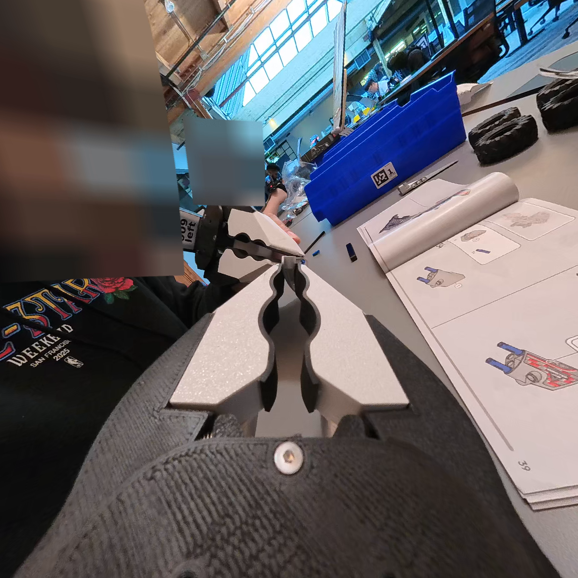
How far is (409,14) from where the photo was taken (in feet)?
13.673

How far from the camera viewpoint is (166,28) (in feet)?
11.290

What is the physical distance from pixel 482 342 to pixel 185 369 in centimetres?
16.2

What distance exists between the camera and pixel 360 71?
498.3 centimetres

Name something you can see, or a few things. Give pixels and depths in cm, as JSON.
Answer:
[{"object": "blue bin", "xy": [384, 162], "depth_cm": 43.9}, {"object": "open instruction booklet", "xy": [488, 312], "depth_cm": 15.6}]

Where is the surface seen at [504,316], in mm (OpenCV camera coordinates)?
(131, 17, 148)

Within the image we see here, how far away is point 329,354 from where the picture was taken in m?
0.078

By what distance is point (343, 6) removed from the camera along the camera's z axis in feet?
3.195

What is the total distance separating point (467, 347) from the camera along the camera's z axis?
147 mm

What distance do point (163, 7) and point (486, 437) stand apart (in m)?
5.155

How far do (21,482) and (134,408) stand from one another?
208mm

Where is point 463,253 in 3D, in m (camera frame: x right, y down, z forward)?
(0.148, -0.030, 0.206)

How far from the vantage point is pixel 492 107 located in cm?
46.0

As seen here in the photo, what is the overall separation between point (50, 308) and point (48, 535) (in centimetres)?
28.6

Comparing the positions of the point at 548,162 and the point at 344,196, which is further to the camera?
the point at 344,196

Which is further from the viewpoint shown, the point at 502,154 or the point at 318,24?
the point at 318,24

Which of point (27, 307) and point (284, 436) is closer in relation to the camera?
point (284, 436)

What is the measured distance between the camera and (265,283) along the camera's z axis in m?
0.112
